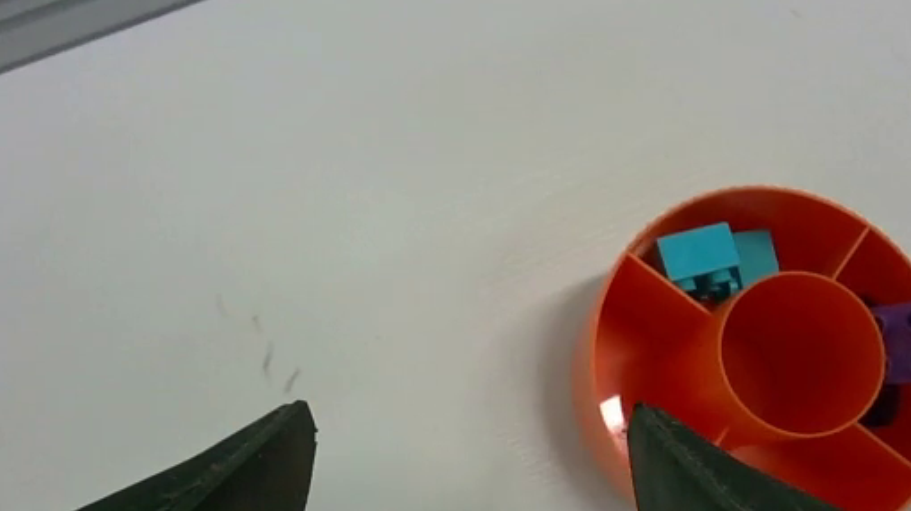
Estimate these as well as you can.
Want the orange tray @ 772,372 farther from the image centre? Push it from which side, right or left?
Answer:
Left
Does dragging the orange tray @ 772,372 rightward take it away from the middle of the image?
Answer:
Yes
